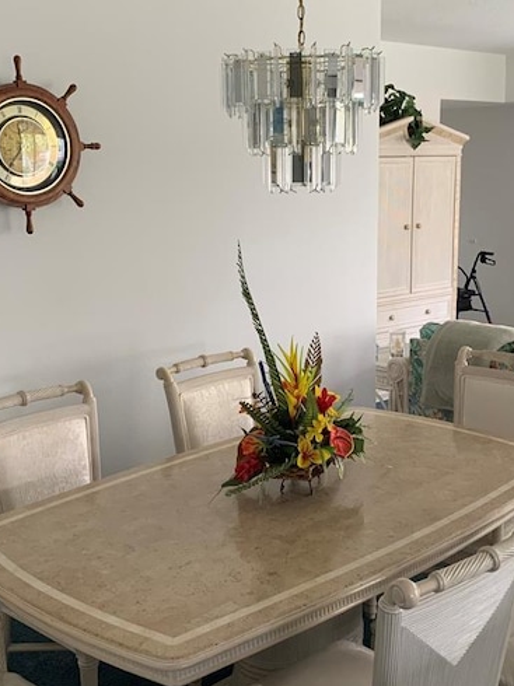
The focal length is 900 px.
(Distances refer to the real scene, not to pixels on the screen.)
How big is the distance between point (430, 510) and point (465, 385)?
1.06 meters

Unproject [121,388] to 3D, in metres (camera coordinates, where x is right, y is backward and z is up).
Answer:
(-0.56, -3.74, -0.19)

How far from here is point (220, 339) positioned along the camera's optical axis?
4.06m

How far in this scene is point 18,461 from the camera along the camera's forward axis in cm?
276

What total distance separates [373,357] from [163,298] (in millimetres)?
1380

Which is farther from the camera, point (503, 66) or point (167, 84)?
point (503, 66)

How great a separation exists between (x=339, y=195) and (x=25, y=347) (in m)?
1.79

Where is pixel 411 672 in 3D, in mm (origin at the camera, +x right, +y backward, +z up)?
(290, -1662, -622)

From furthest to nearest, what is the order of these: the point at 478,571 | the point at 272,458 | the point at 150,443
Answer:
1. the point at 150,443
2. the point at 272,458
3. the point at 478,571

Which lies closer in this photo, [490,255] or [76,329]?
[76,329]

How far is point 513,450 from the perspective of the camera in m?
2.85

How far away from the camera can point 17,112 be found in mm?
3241

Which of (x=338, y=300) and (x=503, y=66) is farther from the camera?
(x=503, y=66)

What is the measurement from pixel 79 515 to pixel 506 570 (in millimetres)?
1173

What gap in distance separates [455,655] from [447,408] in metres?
2.78

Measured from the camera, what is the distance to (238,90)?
8.38ft

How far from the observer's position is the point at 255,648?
1853mm

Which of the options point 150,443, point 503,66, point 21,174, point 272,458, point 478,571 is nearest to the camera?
point 478,571

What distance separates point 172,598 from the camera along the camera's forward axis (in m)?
1.95

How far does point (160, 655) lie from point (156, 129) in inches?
98.4

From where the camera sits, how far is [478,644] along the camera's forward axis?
1.81 m

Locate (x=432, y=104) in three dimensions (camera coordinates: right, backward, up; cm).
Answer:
(138, -708, 188)

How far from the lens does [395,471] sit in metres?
2.70
